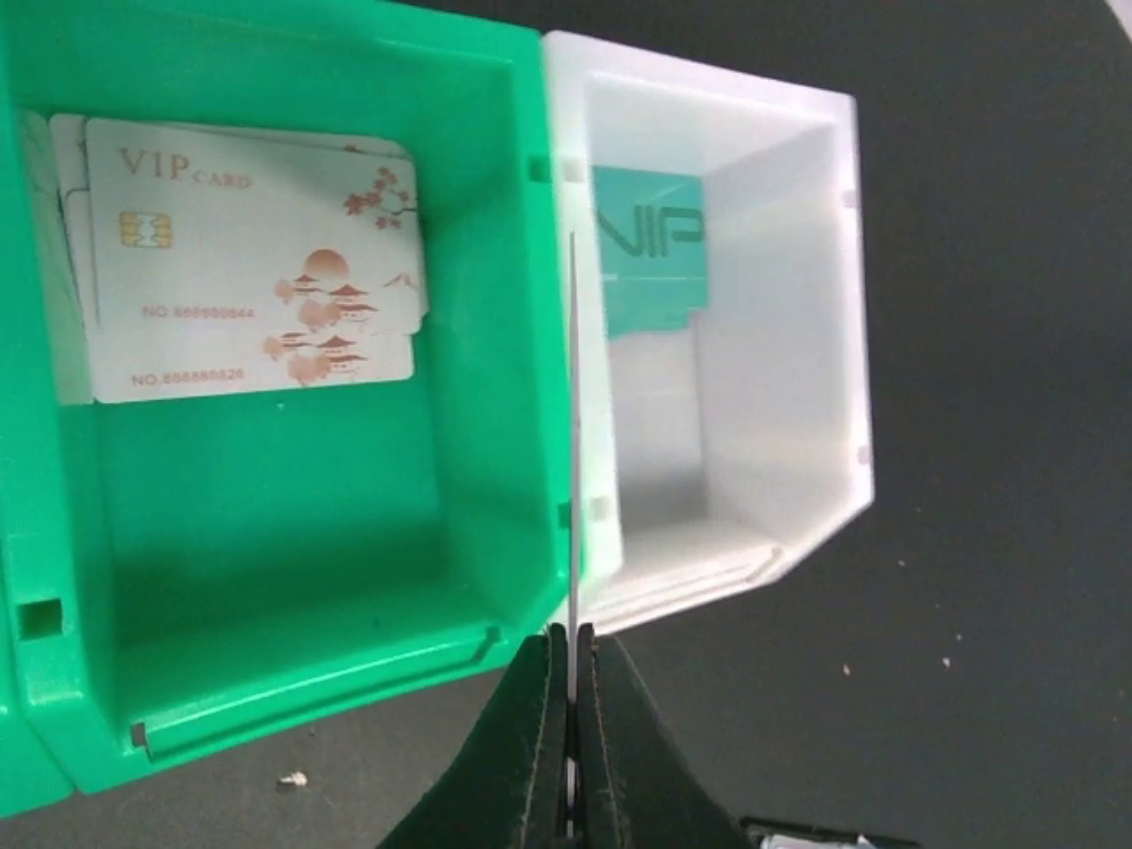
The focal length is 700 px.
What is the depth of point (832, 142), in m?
0.23
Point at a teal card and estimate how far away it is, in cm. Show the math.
Location: (650, 213)
Edges: (646, 171), (660, 330)
Apparent size = sqrt((660 - 646)^2 + (330 - 171)^2) = 160 px
True size: about 6.2 cm
Distance = focal length * true size / apparent size = 700 * 6.2 / 160 = 27.1 cm
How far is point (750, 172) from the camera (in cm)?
26.2
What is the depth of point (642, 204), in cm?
27.1
